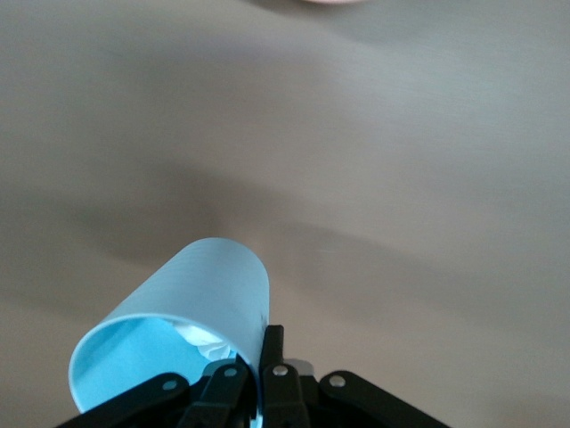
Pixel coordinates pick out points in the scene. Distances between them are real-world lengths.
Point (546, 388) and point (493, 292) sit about 5.1 inches from each other.
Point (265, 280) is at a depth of 7.6 inches.
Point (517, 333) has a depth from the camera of 11.7 inches.
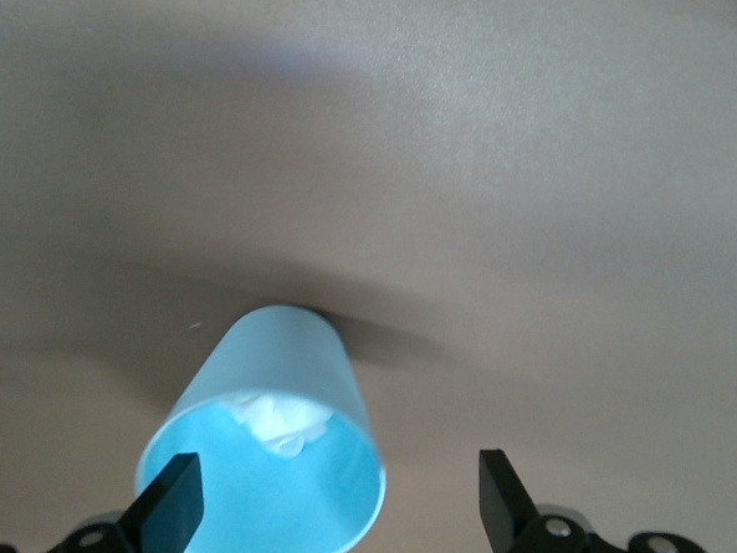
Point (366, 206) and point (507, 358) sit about 4.0 inches from each other.
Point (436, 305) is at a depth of 8.6 inches.
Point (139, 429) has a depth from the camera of 9.1 inches.
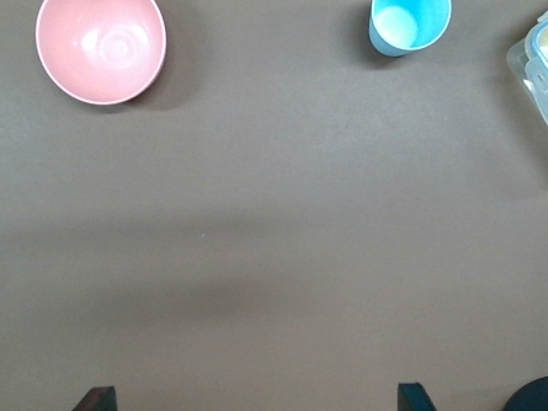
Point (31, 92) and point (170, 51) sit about 6.7 inches from each other.
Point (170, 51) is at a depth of 21.6 inches.
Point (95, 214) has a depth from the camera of 22.5 inches.
